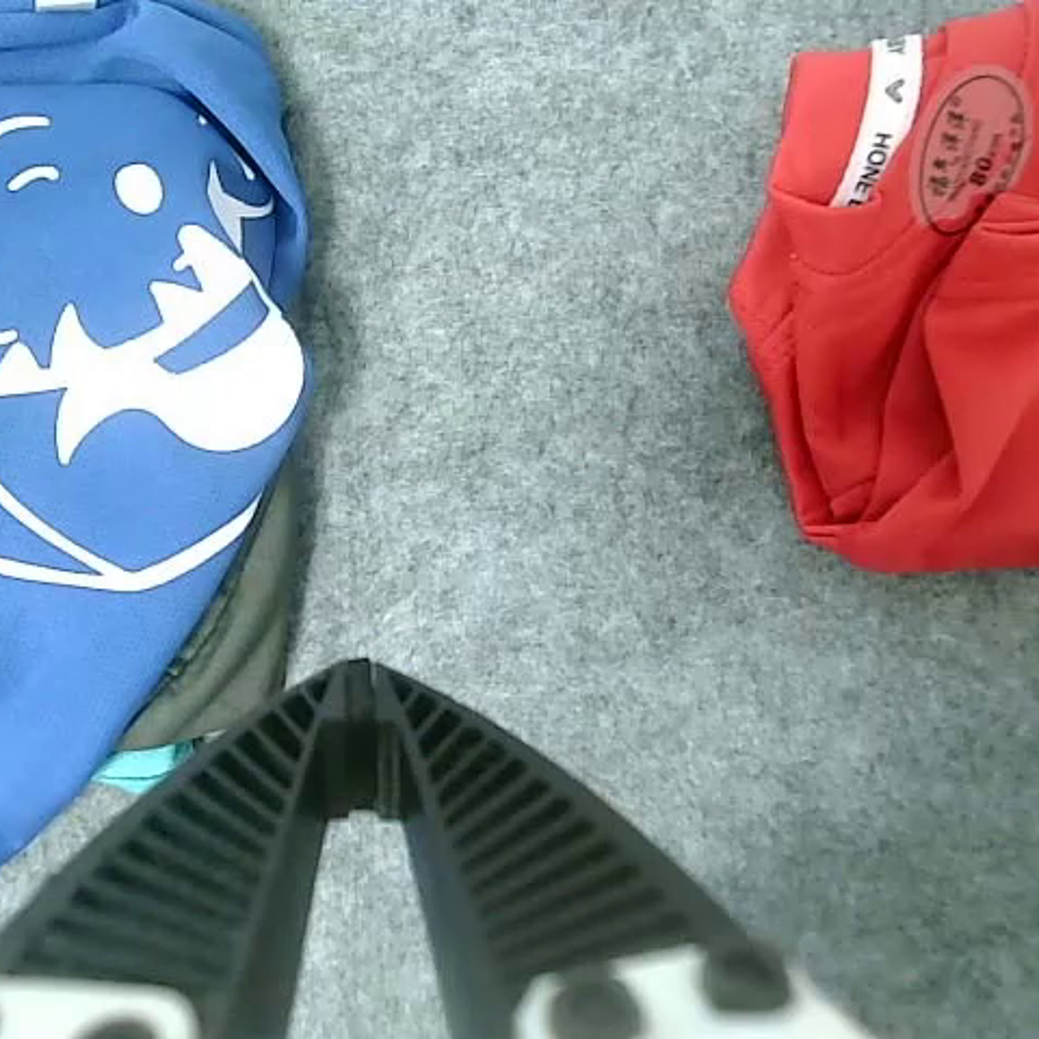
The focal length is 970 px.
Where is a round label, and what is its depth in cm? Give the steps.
Location: (977, 146)
Edge pixels: (947, 232), (1000, 67)
Apparent size = sqrt((1000 - 947)**2 + (232 - 67)**2) = 173 px
Real size ~ 3.6 cm
Distance = focal length * real size / apparent size = 970 * 3.6 / 173 = 20.2 cm
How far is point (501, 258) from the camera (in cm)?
26.0
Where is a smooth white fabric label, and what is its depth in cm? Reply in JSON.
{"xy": [899, 59], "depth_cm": 21.4}
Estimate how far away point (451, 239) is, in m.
0.263
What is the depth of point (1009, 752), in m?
0.231
